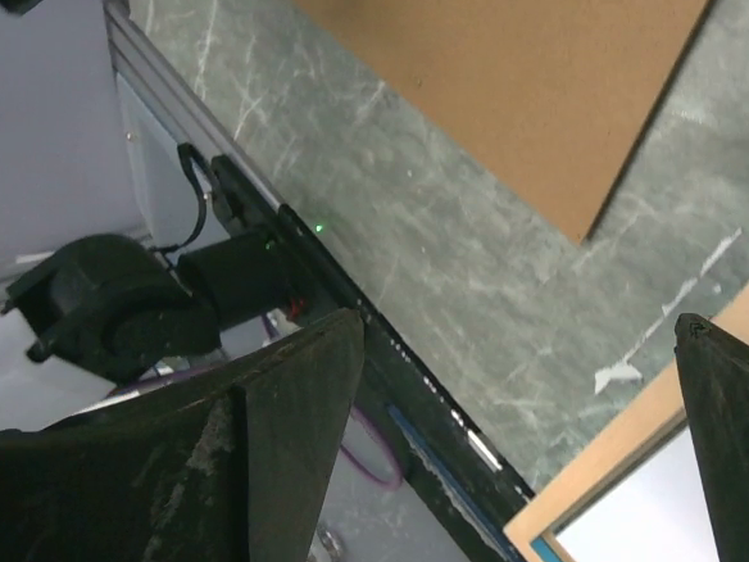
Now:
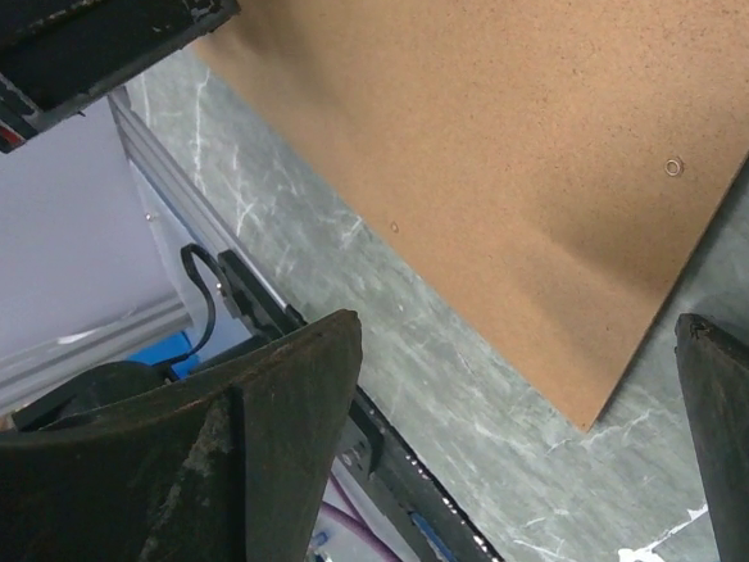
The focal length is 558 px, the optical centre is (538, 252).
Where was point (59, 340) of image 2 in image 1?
[18, 258]
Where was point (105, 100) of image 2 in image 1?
[100, 10]
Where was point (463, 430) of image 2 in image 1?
[456, 292]
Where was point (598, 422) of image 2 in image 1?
[589, 239]
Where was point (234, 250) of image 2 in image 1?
[228, 155]
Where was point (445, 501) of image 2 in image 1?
[426, 380]
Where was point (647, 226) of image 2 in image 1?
[651, 30]
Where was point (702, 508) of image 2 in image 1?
[674, 301]
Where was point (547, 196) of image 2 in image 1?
[568, 23]
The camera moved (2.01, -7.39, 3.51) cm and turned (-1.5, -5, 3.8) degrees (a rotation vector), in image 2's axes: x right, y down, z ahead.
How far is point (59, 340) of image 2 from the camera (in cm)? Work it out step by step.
In image 1: (18, 258)
Lens distortion: too large to triangulate
Depth by eye ≈ 61.5 cm
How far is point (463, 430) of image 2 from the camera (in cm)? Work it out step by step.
In image 1: (456, 292)
Lens distortion: small
With the camera's turn undone = (456, 292) rotated by (1.5, 5, -3.8) degrees = (508, 281)
Disparity in y = 281 - 430 = -149 px
Pixels from centre = 281 - 252 = 29 px
Depth = (focal length * move down - pixels from centre * move ahead) / disparity = (558 * (-7.39) - 29 * 3.51) / (-149) = (-4123.62 - 101.79) / (-149) = -4225.41 / (-149) = 28.4 cm
